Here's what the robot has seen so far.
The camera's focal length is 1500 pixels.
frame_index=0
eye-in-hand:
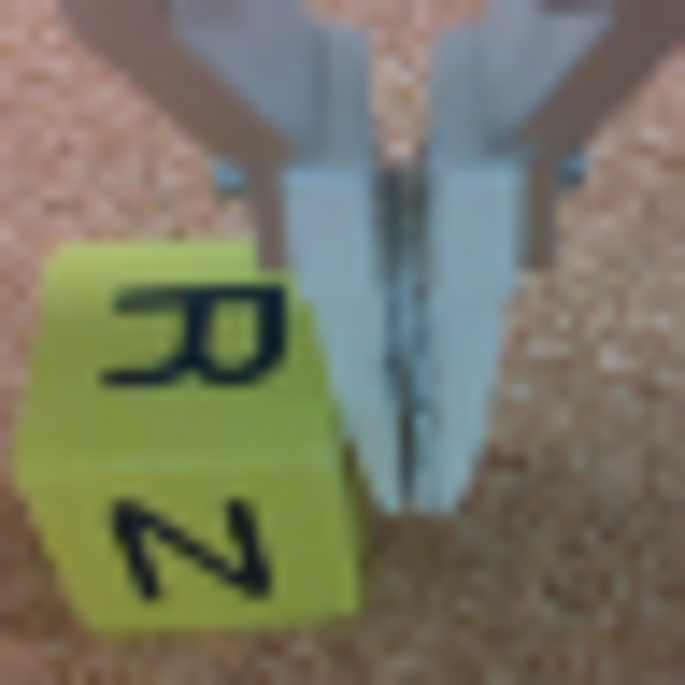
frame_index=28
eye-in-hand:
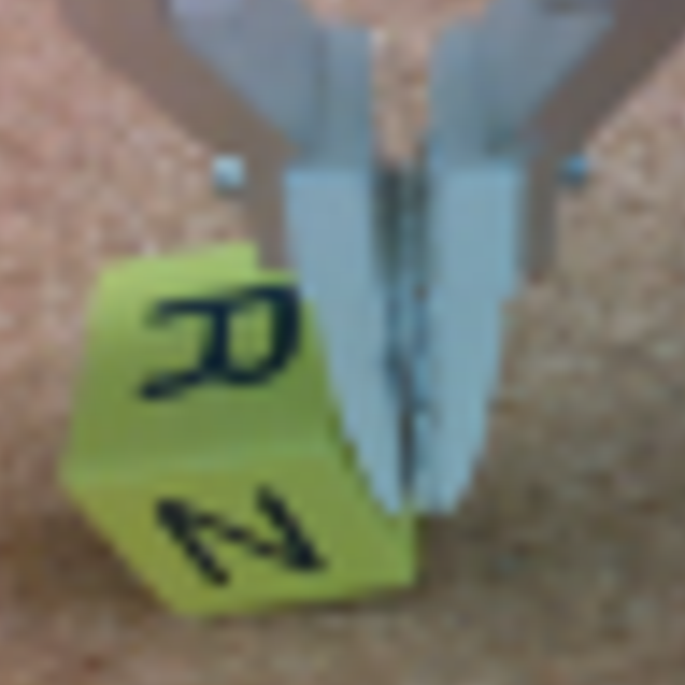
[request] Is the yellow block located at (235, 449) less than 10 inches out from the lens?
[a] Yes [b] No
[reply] [a] Yes
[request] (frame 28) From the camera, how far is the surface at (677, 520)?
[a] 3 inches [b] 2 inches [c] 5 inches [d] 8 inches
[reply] [d] 8 inches
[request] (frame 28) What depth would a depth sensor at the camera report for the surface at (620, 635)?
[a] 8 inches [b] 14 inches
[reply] [a] 8 inches
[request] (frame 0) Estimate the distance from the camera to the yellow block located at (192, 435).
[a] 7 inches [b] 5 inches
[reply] [a] 7 inches
